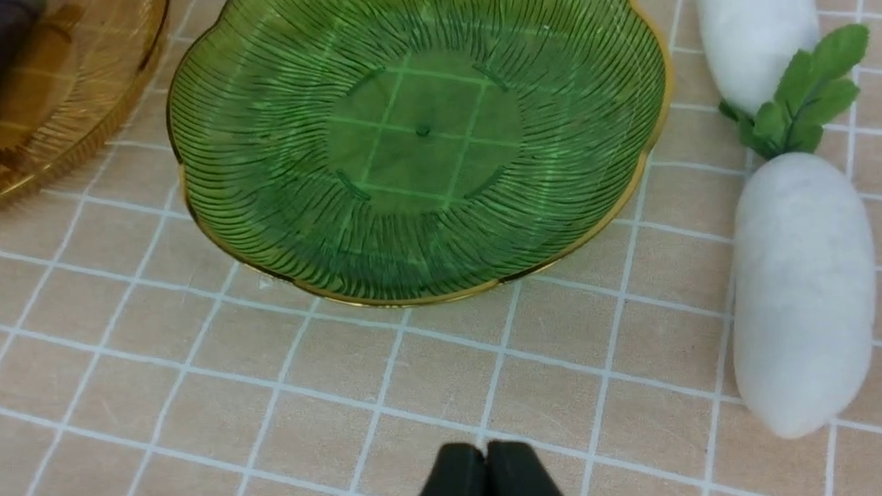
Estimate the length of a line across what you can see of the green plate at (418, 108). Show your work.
Actual size ~ 22.1 cm
Edges: (170, 136), (656, 136)
Apparent size = 656 - 170 = 486 px
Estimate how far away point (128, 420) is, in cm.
36.8
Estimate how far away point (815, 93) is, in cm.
35.6
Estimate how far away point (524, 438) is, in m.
0.36
